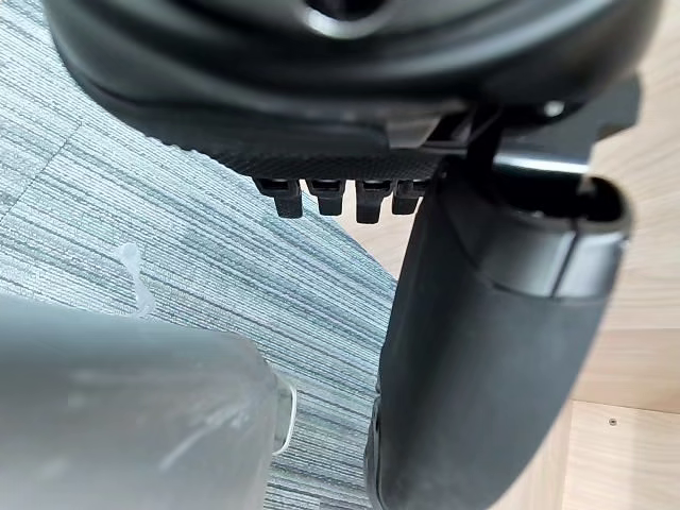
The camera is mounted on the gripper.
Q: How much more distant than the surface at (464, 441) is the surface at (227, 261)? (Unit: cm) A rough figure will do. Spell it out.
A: Thirty-nine centimetres.
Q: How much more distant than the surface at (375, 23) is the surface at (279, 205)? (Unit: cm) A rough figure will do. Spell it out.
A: Nine centimetres.
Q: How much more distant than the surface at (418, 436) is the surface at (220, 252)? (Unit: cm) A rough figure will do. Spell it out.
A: Thirty-nine centimetres.
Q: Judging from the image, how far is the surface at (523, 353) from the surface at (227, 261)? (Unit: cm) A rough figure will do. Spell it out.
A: Forty-five centimetres.
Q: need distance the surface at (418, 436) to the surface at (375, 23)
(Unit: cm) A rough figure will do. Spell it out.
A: Seven centimetres.
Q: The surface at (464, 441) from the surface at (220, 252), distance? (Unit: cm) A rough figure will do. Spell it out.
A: Forty-five centimetres.
